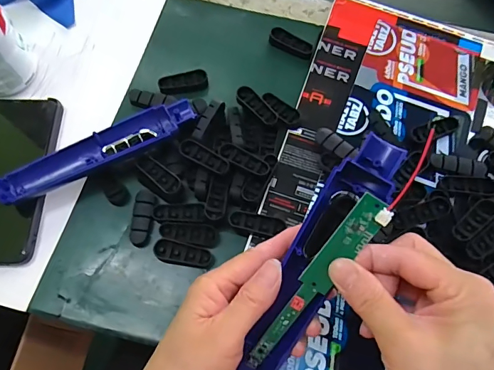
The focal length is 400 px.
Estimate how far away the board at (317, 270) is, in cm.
24.6
